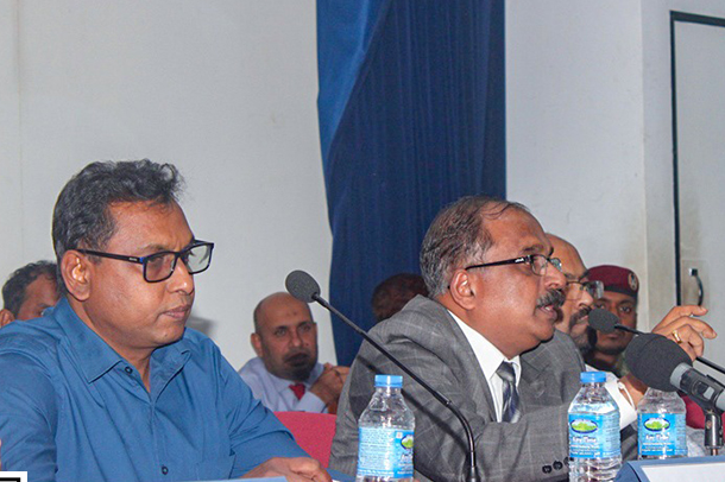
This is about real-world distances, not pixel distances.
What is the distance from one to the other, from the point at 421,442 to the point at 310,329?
248 cm

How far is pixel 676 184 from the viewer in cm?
487

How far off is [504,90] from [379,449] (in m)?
3.33

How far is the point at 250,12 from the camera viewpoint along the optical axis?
4.73 meters

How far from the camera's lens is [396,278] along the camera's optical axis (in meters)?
4.36

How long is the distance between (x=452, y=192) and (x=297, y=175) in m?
0.67

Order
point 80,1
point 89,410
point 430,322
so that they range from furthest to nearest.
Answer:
point 80,1 > point 430,322 > point 89,410

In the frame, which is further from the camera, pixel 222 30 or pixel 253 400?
pixel 222 30

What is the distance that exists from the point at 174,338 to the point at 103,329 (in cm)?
13

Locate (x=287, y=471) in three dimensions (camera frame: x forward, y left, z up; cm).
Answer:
(206, 13, -41)

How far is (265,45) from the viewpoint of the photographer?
476cm

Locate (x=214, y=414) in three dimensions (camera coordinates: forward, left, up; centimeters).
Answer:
(231, 29, -34)

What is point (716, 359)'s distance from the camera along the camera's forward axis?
4953mm

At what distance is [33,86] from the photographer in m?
4.34

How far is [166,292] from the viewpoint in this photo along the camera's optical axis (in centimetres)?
214

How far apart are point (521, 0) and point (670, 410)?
3184mm

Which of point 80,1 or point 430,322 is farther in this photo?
point 80,1

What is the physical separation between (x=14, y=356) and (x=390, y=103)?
2.58m

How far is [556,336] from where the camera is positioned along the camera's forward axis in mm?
2926

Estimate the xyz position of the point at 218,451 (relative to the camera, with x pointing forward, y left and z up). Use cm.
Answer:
(228, 28, -41)

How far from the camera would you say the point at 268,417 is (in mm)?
2379

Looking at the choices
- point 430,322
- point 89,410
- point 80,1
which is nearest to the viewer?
point 89,410
